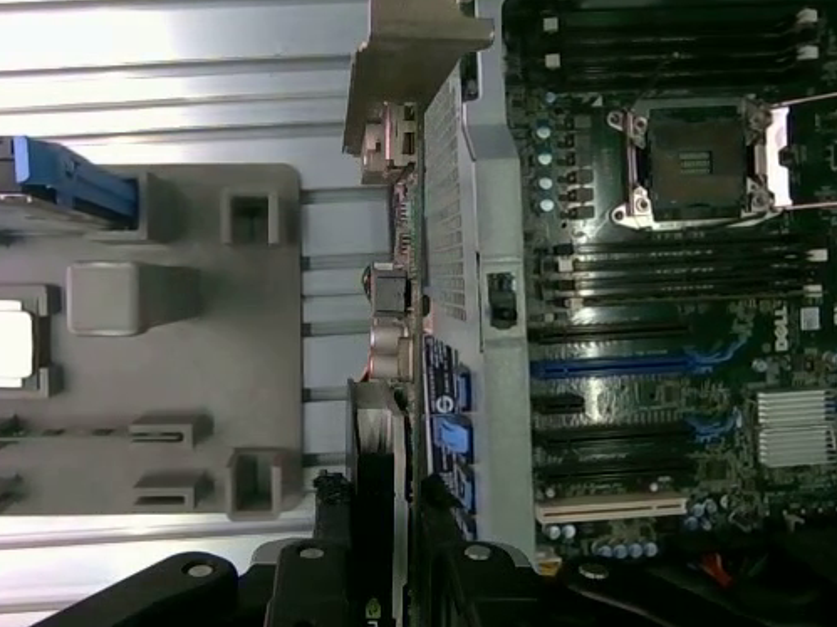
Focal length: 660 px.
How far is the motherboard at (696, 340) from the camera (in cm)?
38.5
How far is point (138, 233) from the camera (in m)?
0.351
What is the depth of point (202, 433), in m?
0.394
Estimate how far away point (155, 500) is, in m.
0.376
